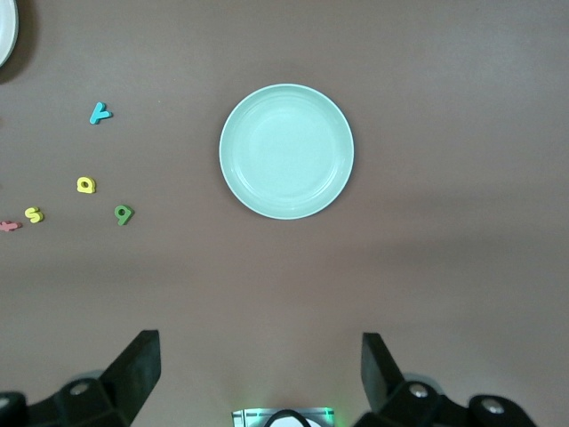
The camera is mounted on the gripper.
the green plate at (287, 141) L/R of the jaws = Right
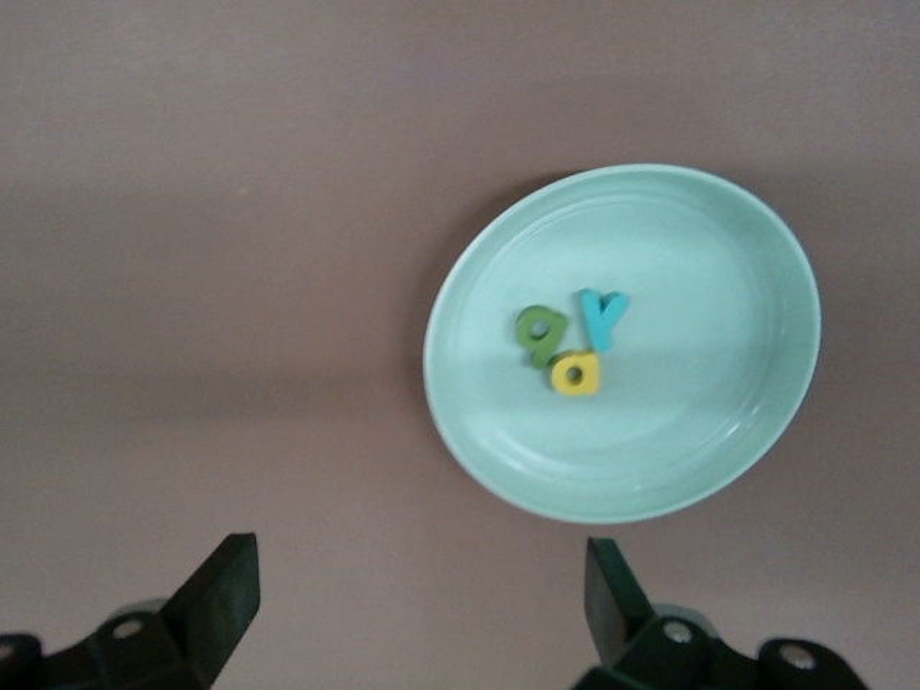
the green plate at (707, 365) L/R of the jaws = Right
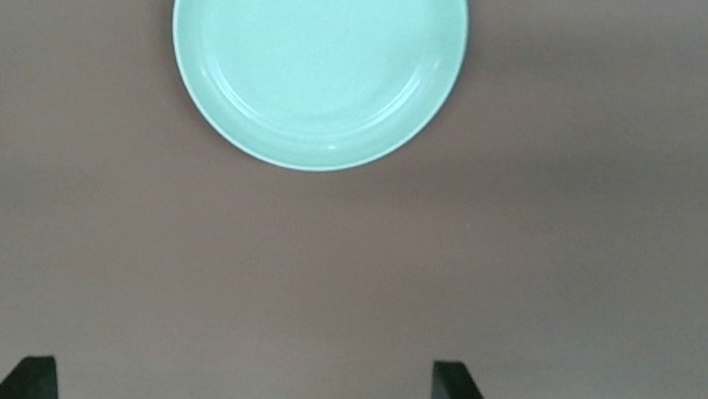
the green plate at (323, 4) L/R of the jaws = Right
